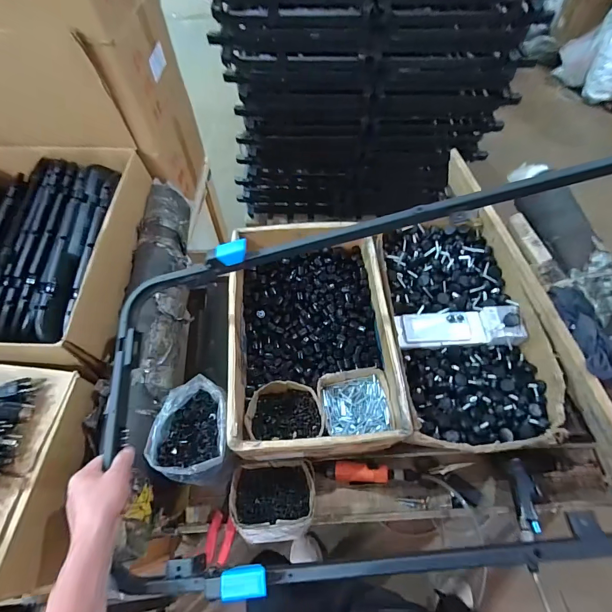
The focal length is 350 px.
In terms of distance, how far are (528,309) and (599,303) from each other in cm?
13.9

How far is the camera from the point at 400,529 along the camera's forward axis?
123.1 cm

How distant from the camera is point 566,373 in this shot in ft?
2.53

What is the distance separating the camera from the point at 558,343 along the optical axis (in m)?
0.78

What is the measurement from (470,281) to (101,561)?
0.93 metres

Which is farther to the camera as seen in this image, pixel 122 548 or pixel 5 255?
pixel 5 255

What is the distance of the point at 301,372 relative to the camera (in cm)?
84.4

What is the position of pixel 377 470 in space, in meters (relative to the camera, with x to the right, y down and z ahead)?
(0.156, 0.360, 0.767)

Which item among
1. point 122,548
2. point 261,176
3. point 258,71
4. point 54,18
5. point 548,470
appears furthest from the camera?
point 261,176

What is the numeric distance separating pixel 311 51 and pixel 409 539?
1.71 metres

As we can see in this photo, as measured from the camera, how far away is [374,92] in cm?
130.1

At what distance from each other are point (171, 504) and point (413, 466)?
559 mm

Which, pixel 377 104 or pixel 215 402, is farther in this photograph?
pixel 377 104

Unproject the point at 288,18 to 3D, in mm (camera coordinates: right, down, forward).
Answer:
(-56, -914, 1116)

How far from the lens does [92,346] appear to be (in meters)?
0.70

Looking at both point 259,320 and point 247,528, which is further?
point 259,320

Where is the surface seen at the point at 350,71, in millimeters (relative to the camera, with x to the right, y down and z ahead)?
(157, -831, 1240)

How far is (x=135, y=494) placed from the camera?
609 mm

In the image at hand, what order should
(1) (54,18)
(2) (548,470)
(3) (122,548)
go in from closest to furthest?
(3) (122,548) → (1) (54,18) → (2) (548,470)

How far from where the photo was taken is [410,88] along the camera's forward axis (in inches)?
65.61

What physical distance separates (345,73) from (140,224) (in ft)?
2.99

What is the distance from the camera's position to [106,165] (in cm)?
89.5

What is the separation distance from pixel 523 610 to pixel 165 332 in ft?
4.92
